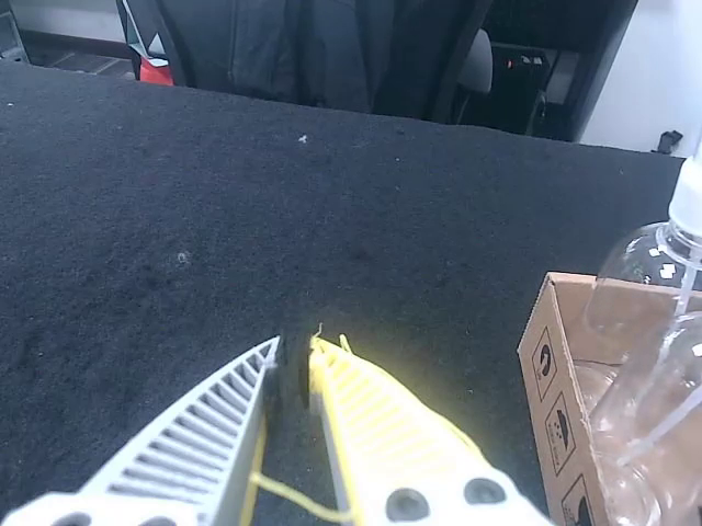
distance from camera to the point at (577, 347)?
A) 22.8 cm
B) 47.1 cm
A
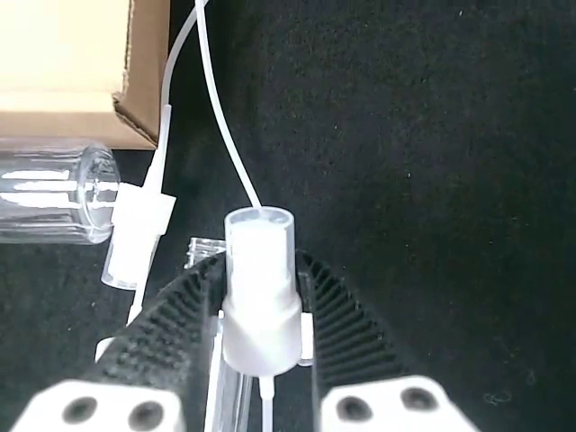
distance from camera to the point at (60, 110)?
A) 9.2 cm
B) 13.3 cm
B
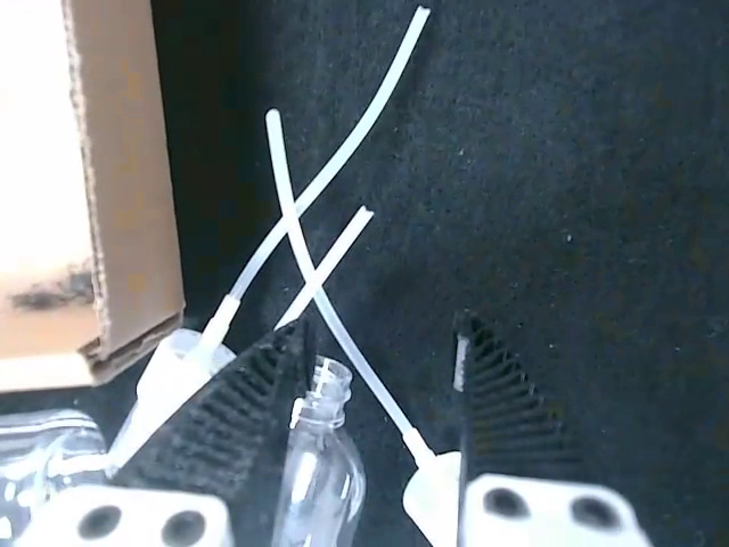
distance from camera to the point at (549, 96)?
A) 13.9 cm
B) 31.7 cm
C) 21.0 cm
A
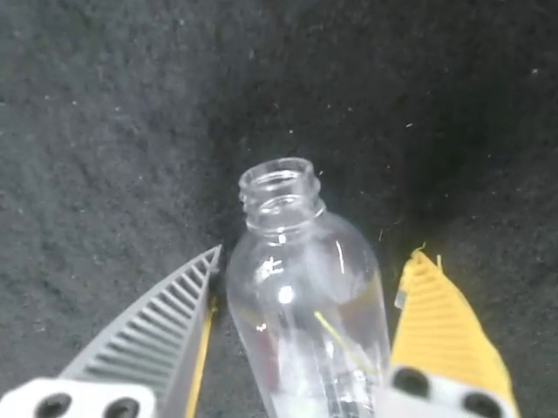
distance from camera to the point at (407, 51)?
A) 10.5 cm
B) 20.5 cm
A
